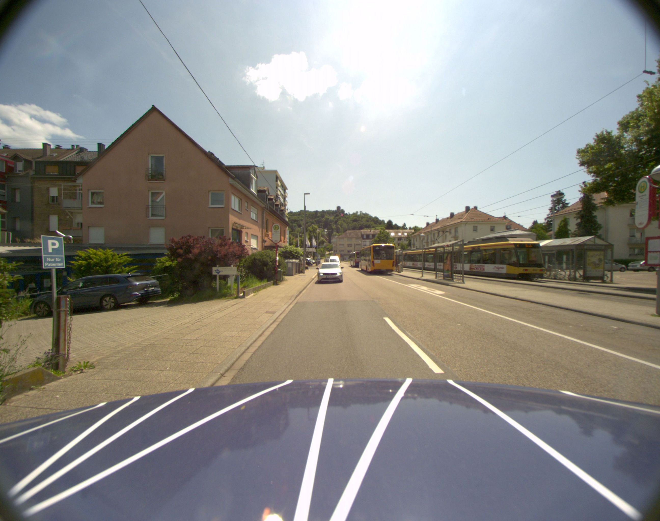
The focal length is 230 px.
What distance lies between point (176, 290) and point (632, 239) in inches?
2337

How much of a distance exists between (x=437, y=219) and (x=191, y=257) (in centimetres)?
7711

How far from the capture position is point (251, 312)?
7.30m

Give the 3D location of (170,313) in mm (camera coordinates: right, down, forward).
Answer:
(-5510, 1713, 7927)

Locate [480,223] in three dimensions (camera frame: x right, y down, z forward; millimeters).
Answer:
(34304, -9072, 53151)

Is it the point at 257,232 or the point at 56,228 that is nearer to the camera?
the point at 257,232

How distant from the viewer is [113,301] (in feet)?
29.9

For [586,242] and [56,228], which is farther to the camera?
[56,228]

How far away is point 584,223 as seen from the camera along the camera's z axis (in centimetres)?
3678

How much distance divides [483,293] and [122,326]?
13.5 metres

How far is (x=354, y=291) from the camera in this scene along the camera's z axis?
11.8 metres

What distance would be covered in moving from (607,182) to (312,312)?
19.9 m

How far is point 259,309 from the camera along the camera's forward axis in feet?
25.3

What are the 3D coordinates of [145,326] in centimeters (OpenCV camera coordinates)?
(-500, 169, 625)

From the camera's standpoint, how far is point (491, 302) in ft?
27.7

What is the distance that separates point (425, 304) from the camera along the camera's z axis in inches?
319

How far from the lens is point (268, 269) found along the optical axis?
13.3 metres

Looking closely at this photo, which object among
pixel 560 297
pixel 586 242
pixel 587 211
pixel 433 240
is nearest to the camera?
pixel 560 297

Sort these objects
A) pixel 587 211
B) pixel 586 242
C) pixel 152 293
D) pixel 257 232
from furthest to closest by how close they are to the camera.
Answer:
pixel 587 211
pixel 257 232
pixel 586 242
pixel 152 293

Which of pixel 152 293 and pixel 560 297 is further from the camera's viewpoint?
pixel 152 293

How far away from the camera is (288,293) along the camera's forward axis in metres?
11.3

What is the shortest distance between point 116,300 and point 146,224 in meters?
10.8

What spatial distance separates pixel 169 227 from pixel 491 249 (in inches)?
1107
